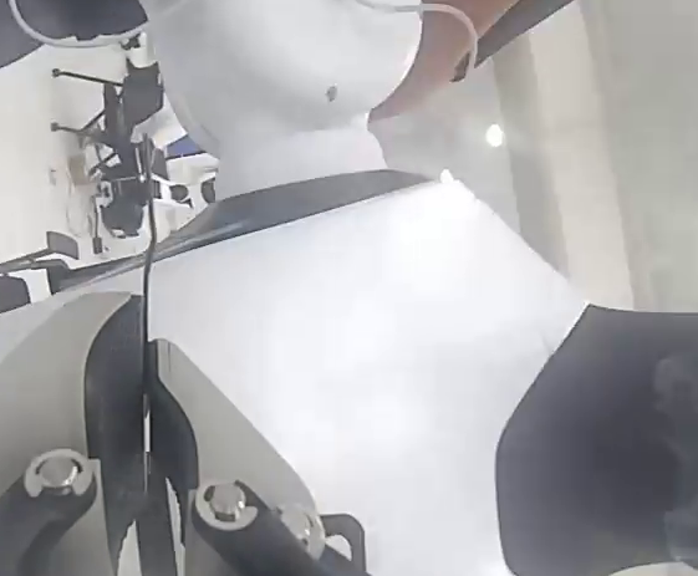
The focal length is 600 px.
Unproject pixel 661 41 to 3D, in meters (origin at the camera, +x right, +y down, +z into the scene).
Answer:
(1.797, -1.444, 4.287)

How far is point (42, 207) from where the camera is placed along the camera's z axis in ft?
9.96

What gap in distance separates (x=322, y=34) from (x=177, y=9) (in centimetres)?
8.0

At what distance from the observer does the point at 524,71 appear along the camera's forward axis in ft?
15.05

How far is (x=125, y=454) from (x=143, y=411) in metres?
0.01

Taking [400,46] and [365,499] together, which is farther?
[400,46]

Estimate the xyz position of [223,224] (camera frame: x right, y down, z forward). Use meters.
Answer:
(-0.061, -0.032, 0.300)

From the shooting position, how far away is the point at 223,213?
1.031ft

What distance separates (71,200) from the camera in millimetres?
3258

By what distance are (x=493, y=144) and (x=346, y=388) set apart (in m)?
4.64

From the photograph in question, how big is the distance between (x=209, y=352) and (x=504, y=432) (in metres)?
0.13

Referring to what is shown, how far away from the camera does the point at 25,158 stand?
2.85 metres

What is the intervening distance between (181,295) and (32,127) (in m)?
3.27

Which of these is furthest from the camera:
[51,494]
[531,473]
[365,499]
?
[531,473]

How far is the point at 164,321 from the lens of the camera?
25.6cm

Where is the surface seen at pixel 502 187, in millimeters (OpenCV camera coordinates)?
(1006, -678, 4687)

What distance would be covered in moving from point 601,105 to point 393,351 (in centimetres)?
483.6

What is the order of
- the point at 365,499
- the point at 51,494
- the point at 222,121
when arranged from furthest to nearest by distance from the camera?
the point at 222,121 → the point at 365,499 → the point at 51,494

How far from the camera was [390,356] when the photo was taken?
268 millimetres

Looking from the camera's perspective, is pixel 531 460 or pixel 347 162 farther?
pixel 347 162

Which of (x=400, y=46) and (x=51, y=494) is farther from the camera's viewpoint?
(x=400, y=46)

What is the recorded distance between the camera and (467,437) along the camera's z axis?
0.888 feet

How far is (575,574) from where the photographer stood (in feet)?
1.01
